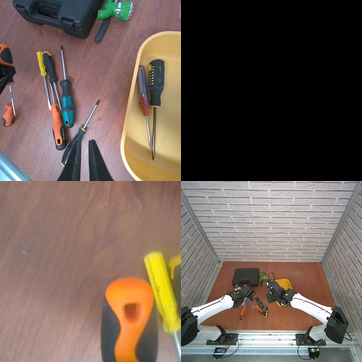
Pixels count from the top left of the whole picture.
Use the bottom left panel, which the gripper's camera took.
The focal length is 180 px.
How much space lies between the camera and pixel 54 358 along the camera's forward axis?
186mm

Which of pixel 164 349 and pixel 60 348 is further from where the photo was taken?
pixel 60 348

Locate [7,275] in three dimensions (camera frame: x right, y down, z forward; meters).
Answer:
(-0.080, 0.003, 0.205)

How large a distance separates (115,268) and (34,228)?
9.3 centimetres

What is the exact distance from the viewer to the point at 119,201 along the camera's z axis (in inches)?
7.33

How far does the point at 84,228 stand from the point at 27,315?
97 mm

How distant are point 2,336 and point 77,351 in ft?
0.243

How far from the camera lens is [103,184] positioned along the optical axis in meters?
0.192

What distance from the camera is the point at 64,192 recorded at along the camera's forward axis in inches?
7.90

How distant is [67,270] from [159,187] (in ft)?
0.408

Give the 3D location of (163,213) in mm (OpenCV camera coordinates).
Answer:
(75, -56, 174)

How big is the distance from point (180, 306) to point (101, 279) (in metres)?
0.079

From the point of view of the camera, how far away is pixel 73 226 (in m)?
0.195

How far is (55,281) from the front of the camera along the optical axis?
0.193m

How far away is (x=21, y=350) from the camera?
0.637 ft

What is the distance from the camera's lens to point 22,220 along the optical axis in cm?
20.8

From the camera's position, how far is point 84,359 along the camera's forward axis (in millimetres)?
179

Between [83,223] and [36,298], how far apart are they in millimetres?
84

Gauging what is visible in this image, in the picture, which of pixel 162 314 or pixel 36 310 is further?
pixel 36 310

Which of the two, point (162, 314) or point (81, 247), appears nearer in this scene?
point (162, 314)

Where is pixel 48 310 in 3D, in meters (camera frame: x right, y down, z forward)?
(-0.038, 0.035, 0.192)
